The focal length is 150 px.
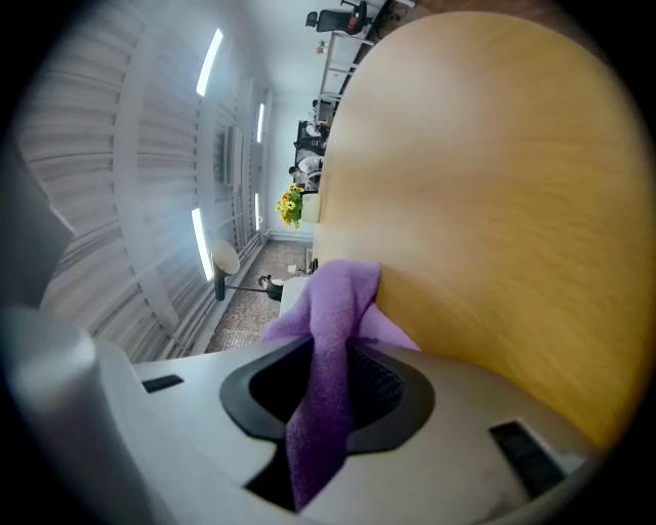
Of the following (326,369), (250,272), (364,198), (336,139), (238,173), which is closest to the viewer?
(326,369)

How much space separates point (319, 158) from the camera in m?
2.467

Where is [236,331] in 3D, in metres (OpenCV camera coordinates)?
(-1.684, 1.336, 2.423)

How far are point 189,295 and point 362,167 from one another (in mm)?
3481

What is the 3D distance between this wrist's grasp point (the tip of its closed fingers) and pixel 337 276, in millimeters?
43

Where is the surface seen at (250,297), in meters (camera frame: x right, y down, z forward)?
(-1.789, 0.903, 3.273)

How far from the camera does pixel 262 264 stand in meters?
4.668

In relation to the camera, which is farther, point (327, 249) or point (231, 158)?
point (231, 158)

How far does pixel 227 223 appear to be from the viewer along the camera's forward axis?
3.619m

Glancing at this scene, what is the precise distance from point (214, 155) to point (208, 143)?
59.9cm

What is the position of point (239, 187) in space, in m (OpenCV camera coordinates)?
(-2.439, -1.953, 3.667)

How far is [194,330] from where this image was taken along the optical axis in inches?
75.15

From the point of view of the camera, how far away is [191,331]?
6.015 feet

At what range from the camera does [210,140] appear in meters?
2.070

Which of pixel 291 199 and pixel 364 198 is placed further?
pixel 291 199

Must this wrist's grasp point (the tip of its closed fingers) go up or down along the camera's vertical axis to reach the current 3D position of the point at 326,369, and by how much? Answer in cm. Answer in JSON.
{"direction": "down", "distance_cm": 2.1}

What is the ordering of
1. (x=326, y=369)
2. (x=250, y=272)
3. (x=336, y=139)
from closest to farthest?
(x=326, y=369) → (x=336, y=139) → (x=250, y=272)

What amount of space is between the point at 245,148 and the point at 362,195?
4.977m

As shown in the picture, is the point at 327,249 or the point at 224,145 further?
the point at 224,145

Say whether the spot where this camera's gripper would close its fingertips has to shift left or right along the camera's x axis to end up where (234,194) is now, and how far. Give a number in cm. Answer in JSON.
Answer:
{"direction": "left", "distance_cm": 253.9}

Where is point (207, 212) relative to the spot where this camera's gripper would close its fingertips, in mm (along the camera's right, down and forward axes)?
(-2514, -1007, 2565)

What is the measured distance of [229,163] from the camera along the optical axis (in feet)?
9.874

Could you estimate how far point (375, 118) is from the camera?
0.473 ft

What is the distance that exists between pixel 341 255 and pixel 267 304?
3370mm

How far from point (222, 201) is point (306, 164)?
240.3 centimetres

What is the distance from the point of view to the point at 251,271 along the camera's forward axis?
4.256 meters

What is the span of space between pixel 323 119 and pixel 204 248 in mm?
5025
